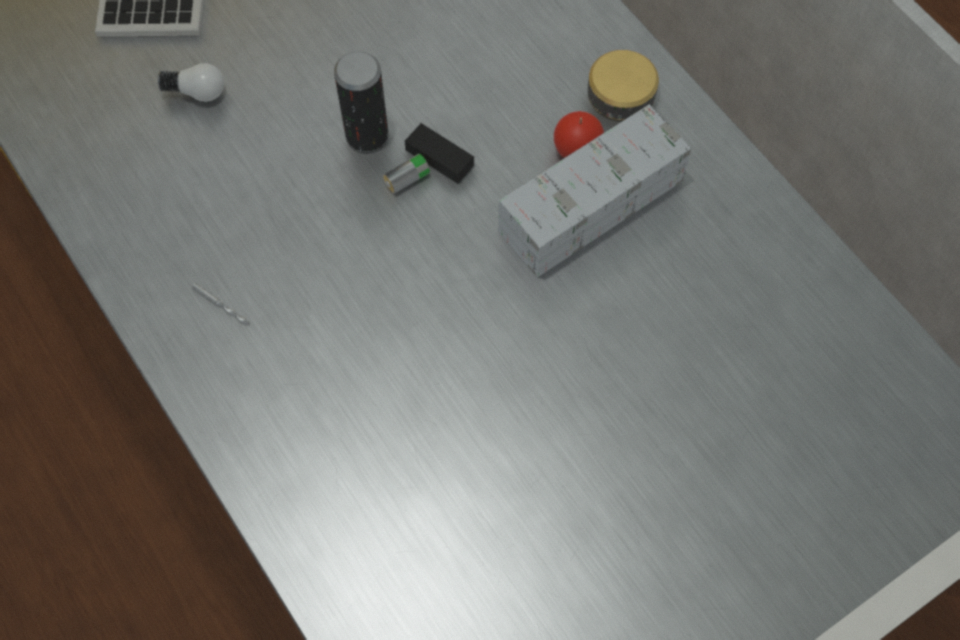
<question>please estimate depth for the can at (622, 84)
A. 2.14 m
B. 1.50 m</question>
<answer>B.</answer>
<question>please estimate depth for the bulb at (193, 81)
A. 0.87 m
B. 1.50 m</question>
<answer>B.</answer>
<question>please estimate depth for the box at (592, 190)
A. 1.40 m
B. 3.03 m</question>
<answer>A.</answer>
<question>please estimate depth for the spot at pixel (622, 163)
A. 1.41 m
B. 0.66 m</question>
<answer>A.</answer>
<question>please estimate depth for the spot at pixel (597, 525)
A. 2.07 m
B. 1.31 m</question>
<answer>B.</answer>
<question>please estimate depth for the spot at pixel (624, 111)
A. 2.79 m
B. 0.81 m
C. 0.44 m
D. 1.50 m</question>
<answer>D.</answer>
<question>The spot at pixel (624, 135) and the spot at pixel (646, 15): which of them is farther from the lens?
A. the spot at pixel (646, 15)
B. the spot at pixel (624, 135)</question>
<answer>A.</answer>
